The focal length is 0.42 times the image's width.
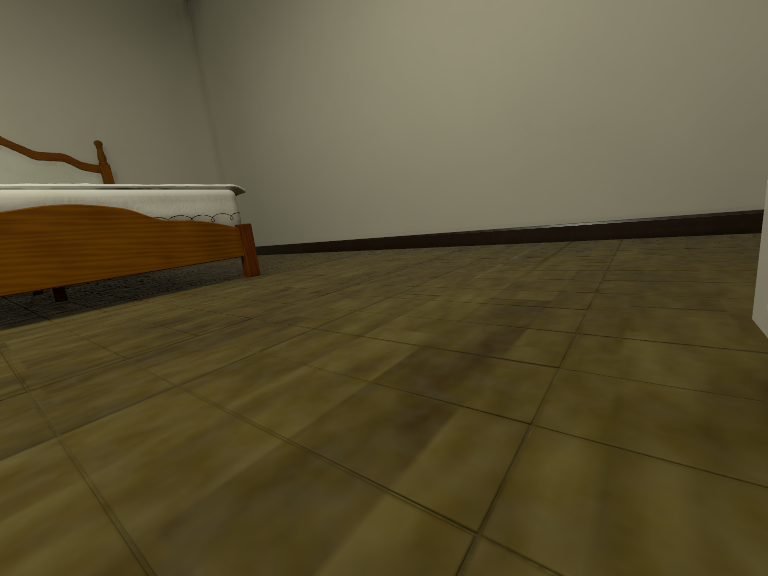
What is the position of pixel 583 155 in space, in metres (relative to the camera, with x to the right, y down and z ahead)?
(1.055, -0.700, 1.778)

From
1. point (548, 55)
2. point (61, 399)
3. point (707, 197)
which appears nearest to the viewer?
point (61, 399)

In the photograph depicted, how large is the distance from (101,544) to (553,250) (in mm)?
1761

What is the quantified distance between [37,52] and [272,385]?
156.16 inches

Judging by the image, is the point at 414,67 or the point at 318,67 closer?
the point at 414,67

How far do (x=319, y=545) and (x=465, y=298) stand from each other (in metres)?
0.74

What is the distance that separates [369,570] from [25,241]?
1659 millimetres

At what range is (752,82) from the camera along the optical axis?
1.38 m

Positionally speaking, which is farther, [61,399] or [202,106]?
[202,106]

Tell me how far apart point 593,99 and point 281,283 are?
1.80m

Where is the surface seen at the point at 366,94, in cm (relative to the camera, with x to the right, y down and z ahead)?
(-13.0, -143.3, 249.1)

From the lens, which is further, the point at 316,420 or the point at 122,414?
the point at 122,414

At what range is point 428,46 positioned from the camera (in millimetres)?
2138

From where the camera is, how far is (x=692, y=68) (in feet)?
4.83

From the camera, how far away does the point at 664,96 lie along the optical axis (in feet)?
5.07

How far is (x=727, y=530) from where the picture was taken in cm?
23.3

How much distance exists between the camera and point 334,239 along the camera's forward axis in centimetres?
302.9

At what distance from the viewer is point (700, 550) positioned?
0.22 m

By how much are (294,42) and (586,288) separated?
3.07 metres

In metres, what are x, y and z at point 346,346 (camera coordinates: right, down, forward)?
(-0.074, 0.116, 0.667)

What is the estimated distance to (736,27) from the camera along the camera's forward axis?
1373 millimetres

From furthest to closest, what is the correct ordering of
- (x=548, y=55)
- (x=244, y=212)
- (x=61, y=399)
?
(x=244, y=212)
(x=548, y=55)
(x=61, y=399)

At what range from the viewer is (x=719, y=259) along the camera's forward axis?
1.05 metres
